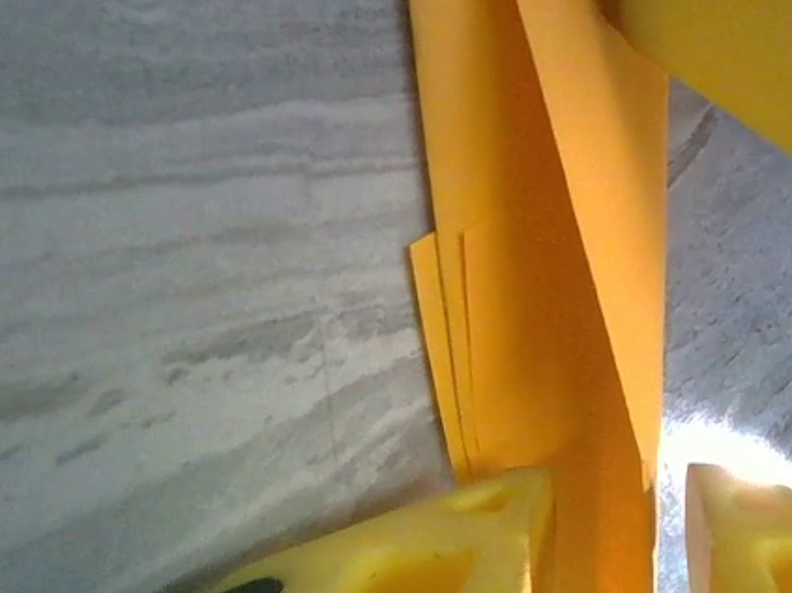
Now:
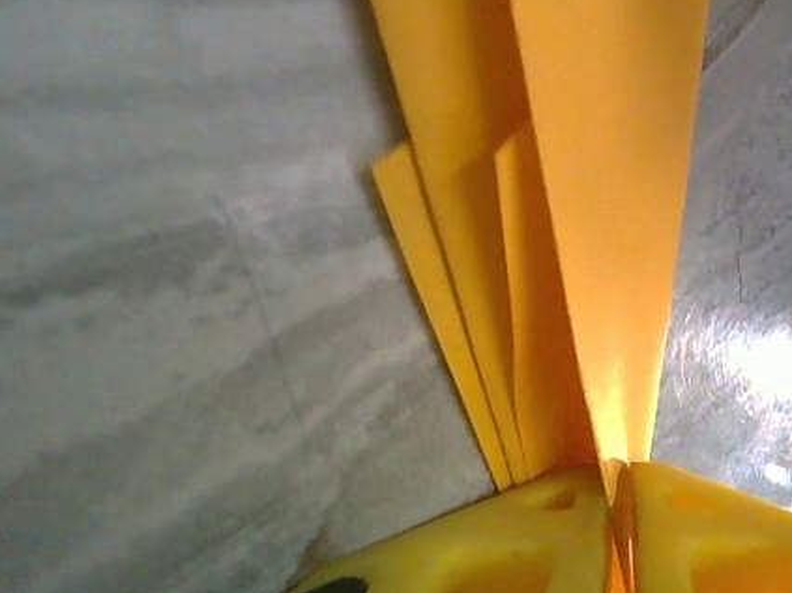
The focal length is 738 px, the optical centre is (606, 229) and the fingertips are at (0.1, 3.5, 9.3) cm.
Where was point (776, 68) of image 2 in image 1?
[701, 207]
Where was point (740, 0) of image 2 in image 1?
[676, 158]
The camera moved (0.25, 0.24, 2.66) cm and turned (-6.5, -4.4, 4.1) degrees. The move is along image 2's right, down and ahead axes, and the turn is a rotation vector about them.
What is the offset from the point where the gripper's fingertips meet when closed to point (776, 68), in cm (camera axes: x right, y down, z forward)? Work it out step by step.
In image 1: (701, 207)
Lens distortion: small
Without the rotation = (701, 207) rotated by (6.5, 4.4, -4.1) degrees = (756, 113)
Shift in y = 113 - 68 = 45 px
Pixels from centre = 113 - 229 = -116 px
Depth = (focal length * move down - pixels from centre * move ahead) / shift = (738 * 0.24 - (-116) * 2.66) / 45 = (177.12 - (-308.56)) / 45 = 485.68 / 45 = 10.8 cm
Right of the camera = (x - centre x) * depth / focal length = (776 - 606) * 10.8 / 738 = 2.5 cm
Down from the camera = (y - centre y) * depth / focal length = (68 - 229) * 10.8 / 738 = -2.4 cm
From the fingertips = (right, down, depth) - fingertips = (2.5, -2.4, 10.8) - (0.1, 3.5, 9.3) = (2.4, -5.9, 1.5) cm
Between the fingers? no
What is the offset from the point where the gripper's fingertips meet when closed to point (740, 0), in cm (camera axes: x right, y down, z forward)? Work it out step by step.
In image 1: (676, 158)
Lens distortion: small
Without the rotation = (676, 158) rotated by (6.5, 4.4, -4.1) degrees = (727, 64)
Shift in y = 64 - 0 = 64 px
Pixels from centre = 64 - 229 = -165 px
Depth = (focal length * move down - pixels from centre * move ahead) / shift = (738 * 0.24 - (-165) * 2.66) / 64 = (177.12 - (-438.9)) / 64 = 616.02 / 64 = 9.6 cm
Right of the camera = (x - centre x) * depth / focal length = (740 - 606) * 9.6 / 738 = 1.7 cm
Down from the camera = (y - centre y) * depth / focal length = (0 - 229) * 9.6 / 738 = -3.0 cm
From the fingertips = (right, down, depth) - fingertips = (1.7, -3.0, 9.6) - (0.1, 3.5, 9.3) = (1.6, -6.5, 0.3) cm
Between the fingers? no
